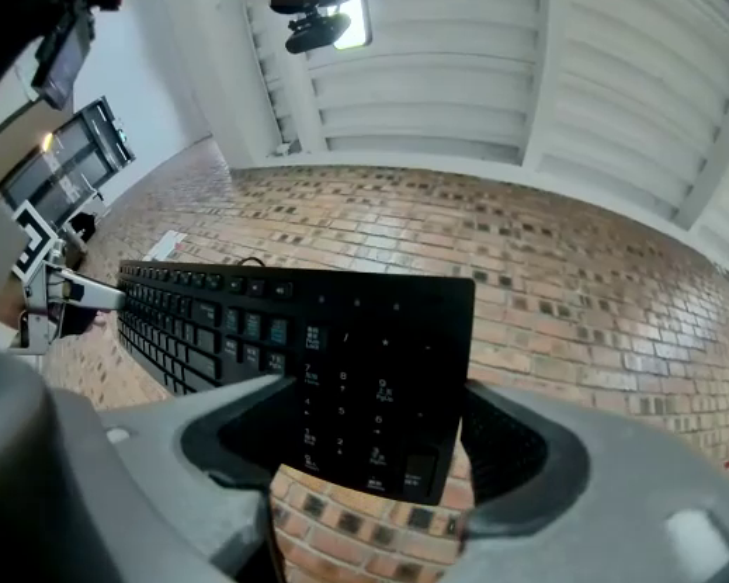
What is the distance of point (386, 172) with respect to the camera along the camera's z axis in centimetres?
103.2

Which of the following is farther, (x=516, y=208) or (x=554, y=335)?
(x=516, y=208)

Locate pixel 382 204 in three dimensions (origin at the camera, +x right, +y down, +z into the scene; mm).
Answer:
(75, -368, 850)

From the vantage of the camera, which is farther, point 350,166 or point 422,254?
point 350,166

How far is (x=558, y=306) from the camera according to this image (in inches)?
18.52

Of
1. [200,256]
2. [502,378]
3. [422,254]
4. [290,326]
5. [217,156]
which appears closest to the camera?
[290,326]

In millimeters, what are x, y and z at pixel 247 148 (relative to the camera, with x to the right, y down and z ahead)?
(-930, -1097, 1349)

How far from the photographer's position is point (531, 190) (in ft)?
2.62

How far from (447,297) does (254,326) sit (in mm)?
102

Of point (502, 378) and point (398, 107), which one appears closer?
point (502, 378)

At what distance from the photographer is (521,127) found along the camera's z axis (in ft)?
2.91

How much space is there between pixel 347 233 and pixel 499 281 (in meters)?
0.54

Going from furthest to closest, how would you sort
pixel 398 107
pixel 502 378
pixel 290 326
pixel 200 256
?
pixel 398 107 → pixel 200 256 → pixel 502 378 → pixel 290 326

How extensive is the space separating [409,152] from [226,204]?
1276 millimetres

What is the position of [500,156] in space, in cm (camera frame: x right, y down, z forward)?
(89.9, -89.0, 109.1)

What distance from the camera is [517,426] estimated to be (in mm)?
55

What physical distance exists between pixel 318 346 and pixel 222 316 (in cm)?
6.8

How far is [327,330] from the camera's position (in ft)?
0.34

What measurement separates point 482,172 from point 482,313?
0.88 meters

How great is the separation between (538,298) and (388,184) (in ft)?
2.63

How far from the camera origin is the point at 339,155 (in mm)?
1279

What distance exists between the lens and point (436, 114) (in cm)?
105.4

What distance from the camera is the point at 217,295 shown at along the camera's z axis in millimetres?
122
